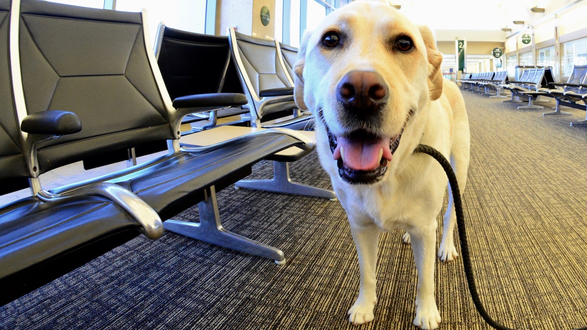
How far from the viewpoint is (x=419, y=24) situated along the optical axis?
1.14m

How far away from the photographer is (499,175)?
2896 millimetres

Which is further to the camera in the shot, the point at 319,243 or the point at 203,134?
the point at 203,134

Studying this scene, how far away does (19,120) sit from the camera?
1.26 metres

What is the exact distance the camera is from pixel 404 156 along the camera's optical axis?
1.01 metres

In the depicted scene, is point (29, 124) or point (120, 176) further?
point (120, 176)

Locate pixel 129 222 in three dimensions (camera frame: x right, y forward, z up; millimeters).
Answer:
(-394, 785, -138)

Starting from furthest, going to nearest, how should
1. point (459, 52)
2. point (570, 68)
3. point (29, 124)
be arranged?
point (459, 52)
point (570, 68)
point (29, 124)

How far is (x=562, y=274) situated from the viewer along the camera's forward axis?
4.78 feet

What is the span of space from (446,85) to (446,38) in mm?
31269

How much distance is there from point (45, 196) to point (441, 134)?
56.7 inches

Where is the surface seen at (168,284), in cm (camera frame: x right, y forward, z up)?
(-58, 152, -55)

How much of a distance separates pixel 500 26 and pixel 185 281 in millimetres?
33257

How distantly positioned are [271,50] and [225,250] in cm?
273

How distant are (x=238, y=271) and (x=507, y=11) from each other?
103 ft

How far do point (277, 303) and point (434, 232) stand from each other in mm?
686

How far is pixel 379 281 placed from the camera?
148 cm

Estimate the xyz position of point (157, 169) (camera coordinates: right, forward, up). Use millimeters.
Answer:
(-552, 1329, -20)

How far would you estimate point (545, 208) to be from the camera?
7.09 ft

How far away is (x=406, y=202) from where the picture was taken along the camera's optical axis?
3.46 feet

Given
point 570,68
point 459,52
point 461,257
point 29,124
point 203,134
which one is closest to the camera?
point 29,124

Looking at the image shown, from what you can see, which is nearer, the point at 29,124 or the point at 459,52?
the point at 29,124

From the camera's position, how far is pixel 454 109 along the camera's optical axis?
63.9 inches
